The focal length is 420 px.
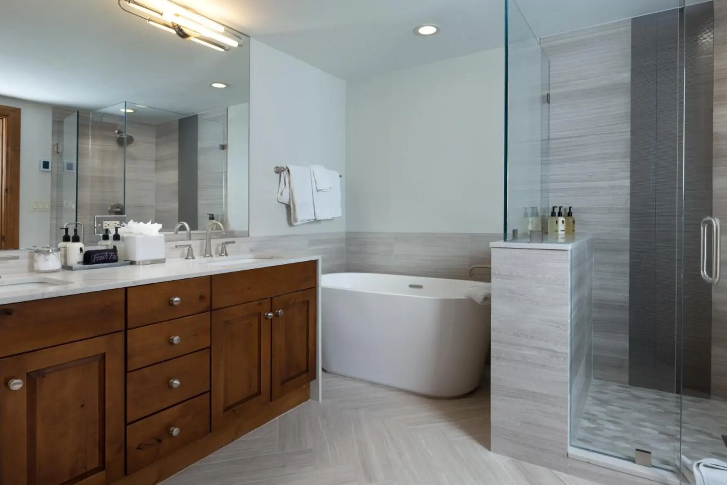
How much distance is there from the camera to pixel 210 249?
263cm

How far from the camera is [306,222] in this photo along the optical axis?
3.25 m

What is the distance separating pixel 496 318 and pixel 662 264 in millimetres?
902

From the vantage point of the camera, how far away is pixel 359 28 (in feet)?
8.65

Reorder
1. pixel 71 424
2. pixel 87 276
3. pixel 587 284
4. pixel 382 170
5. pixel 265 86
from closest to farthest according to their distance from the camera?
pixel 71 424, pixel 87 276, pixel 587 284, pixel 265 86, pixel 382 170

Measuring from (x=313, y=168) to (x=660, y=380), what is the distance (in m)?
2.57

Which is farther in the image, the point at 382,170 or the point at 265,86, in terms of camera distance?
the point at 382,170

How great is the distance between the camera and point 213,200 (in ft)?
8.90

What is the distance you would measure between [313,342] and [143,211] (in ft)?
3.89

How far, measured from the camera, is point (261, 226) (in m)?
2.95

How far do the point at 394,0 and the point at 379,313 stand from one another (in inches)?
71.4

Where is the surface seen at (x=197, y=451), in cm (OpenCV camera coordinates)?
(-73, 93, 195)

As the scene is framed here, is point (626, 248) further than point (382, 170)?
No

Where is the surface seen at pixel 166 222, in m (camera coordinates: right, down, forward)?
(-1.12, -0.11, 2.50)

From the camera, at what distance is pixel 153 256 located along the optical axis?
2.21 metres

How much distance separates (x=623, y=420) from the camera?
1941 mm

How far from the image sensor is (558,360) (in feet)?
5.63

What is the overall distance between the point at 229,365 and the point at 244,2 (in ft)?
6.35

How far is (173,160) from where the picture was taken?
2531 mm

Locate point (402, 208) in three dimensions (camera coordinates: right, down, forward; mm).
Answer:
(329, -276, 3393)

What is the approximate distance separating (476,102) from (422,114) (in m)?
0.46

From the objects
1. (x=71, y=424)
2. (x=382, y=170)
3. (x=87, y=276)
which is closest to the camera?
(x=71, y=424)

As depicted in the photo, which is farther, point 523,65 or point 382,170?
point 382,170
